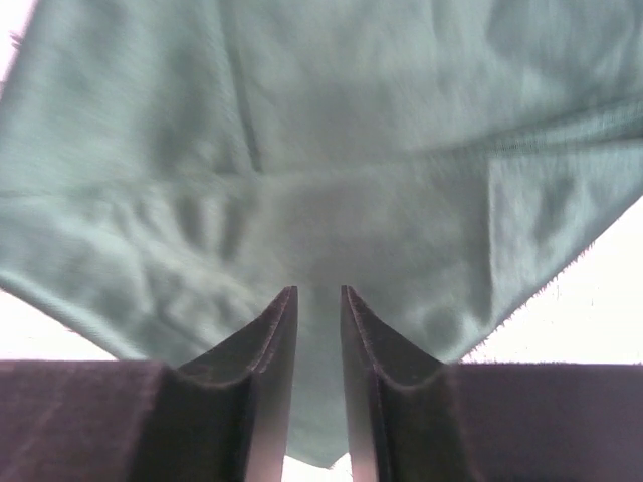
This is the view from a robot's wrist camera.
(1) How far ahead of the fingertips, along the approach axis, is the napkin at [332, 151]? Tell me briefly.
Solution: Estimated 2.2 inches.
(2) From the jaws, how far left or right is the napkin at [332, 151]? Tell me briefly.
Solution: Should be 0.2 inches right.
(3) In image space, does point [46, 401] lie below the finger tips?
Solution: Yes.
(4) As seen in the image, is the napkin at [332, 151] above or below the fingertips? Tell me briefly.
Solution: The napkin at [332, 151] appears above the fingertips in the image.
